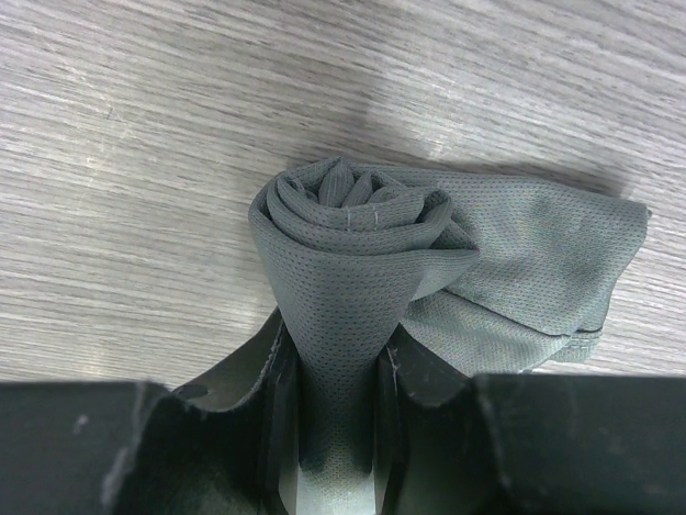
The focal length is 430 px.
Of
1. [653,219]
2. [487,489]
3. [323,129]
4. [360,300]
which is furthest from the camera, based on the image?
[653,219]

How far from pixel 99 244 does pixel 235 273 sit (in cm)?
4.4

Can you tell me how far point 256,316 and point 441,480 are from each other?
0.116 metres

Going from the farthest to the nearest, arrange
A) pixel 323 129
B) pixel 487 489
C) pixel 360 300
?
pixel 323 129, pixel 360 300, pixel 487 489

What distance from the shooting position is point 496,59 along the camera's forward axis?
109mm

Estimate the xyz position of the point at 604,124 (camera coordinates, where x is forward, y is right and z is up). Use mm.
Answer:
(121, 74, 38)

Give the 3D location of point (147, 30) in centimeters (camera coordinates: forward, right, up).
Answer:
(10.2, -4.7, 5.4)

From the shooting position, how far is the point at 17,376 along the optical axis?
0.566 feet

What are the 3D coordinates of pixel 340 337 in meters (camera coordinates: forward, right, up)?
(0.099, 0.000, -0.018)

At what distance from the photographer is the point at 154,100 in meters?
0.112

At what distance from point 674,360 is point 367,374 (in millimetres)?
163

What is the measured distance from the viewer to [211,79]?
0.109 meters

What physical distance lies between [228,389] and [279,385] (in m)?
0.012

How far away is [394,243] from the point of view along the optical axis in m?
0.101

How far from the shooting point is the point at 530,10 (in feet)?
0.337

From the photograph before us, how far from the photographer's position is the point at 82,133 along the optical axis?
116 mm

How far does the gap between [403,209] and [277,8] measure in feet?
0.185

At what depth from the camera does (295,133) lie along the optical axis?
0.119m

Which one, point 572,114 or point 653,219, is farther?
point 653,219

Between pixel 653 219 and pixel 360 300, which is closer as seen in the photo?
pixel 360 300

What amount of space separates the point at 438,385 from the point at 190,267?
9.9cm

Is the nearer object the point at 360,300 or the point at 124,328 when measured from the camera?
the point at 360,300

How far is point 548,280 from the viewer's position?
147 millimetres
